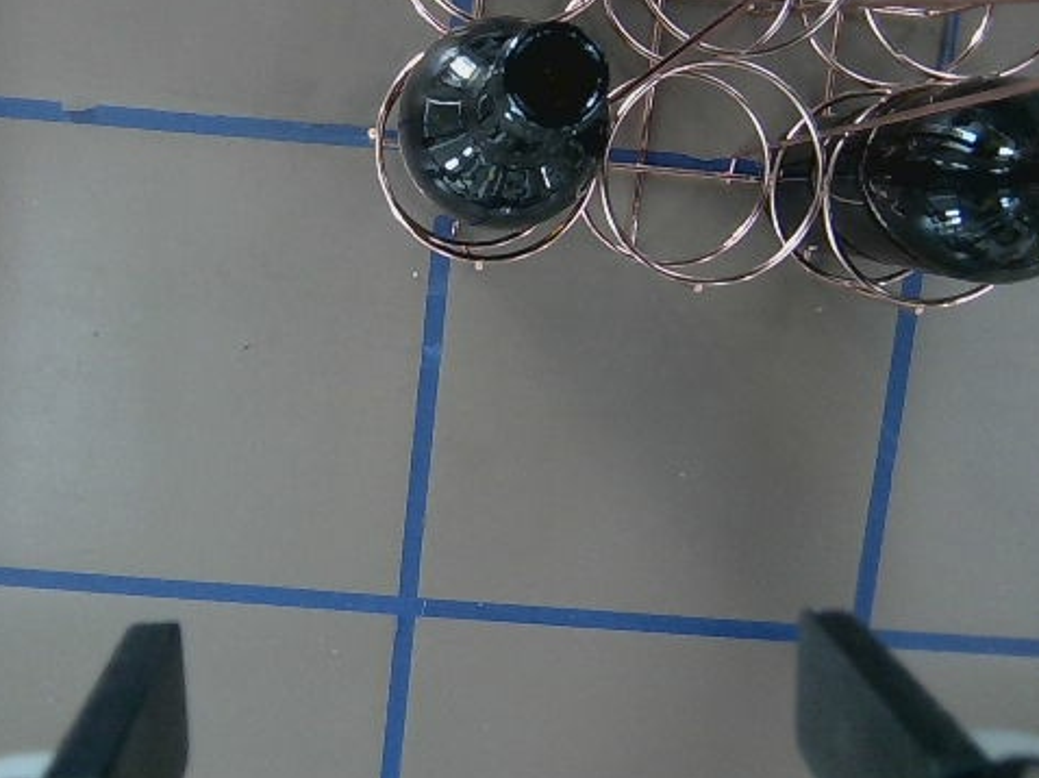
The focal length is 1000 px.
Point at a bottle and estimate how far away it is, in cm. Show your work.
Position in the image: (981, 192)
Edges: (953, 112), (988, 280)
Size in pixels = √((988 − 953)² + (280 − 112)²) = 172 px
Real size ≈ 5.9 cm
Depth = focal length × real size ÷ size in pixels = 1000 × 5.9 ÷ 172 = 34.3 cm
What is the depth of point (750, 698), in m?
0.532
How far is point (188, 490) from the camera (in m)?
0.512
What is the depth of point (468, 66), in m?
0.325
